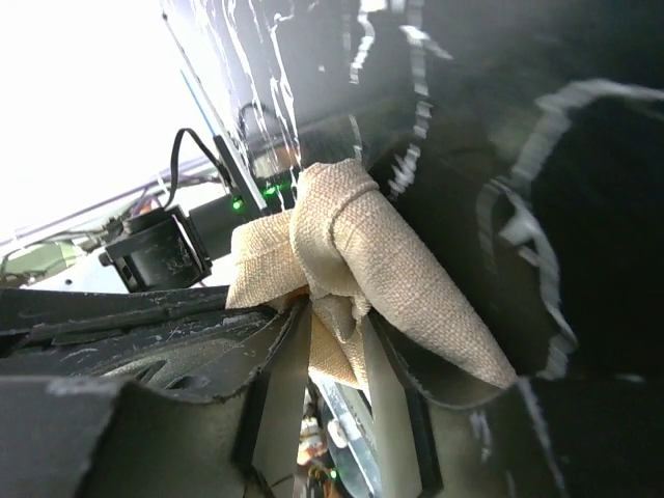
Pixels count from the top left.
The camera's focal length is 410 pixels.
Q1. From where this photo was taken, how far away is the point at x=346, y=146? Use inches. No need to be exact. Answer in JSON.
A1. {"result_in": 5}

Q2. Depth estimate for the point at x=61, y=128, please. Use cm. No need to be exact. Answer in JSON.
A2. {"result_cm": 59}

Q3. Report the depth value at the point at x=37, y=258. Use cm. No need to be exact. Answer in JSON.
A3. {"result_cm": 71}

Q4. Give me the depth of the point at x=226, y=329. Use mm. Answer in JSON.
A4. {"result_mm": 118}

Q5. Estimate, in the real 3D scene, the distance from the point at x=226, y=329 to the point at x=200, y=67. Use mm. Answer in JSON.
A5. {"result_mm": 331}

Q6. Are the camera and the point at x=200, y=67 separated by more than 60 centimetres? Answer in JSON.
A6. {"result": false}

